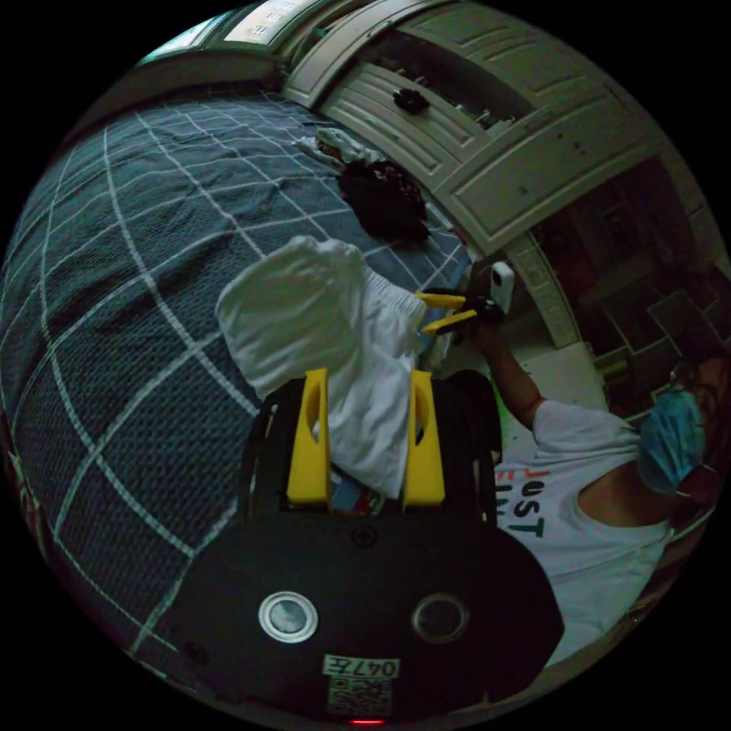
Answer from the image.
1. Give the 3D distance separating pixel <201, 339> and pixel <193, 293>. [inches] No need to be exact. Answer in JSON.
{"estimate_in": 3}
2. Along the viewing direction, how far away is pixel <502, 198>? [inches] No need to be exact. Answer in JSON.
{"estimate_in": 35}
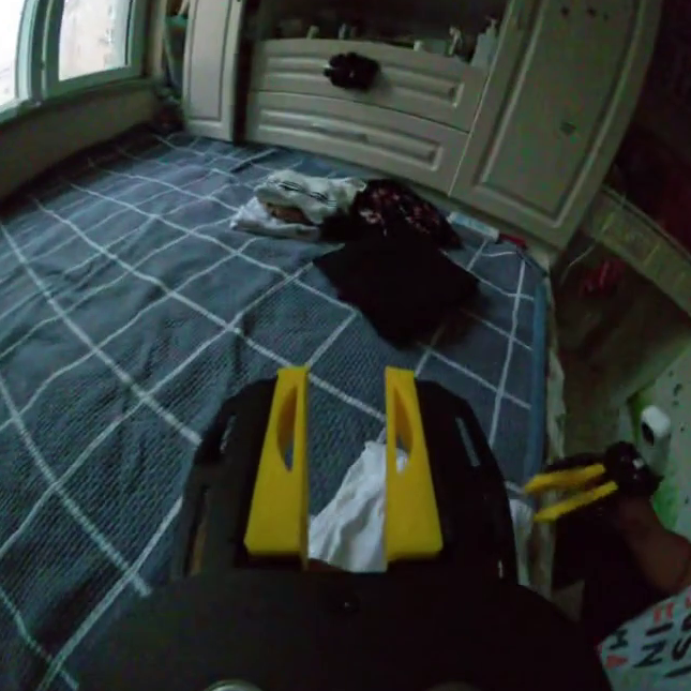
3. Give the 3D distance separating pixel <150, 329> and pixel <180, 477>. [inches] No need to be exact. Answer in JSON.
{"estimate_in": 13}
4. Along the viewing direction, how far away is pixel <193, 151>? [inches] No need to be exact. Answer in JSON.
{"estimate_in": 52}
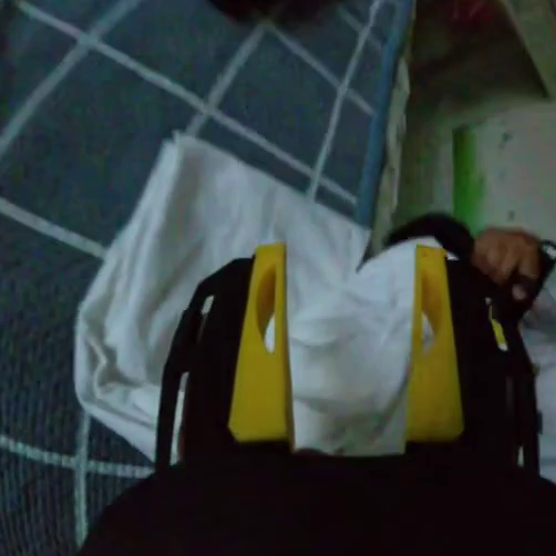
5. Give the 3D distance separating pixel <210, 202> and pixel <219, 52>. [inches] No need to be exact. Answer in JSON.
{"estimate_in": 9}
6. Along the viewing direction, how far away is pixel <183, 274>? [inches] No need to be exact. Answer in JSON.
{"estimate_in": 12}
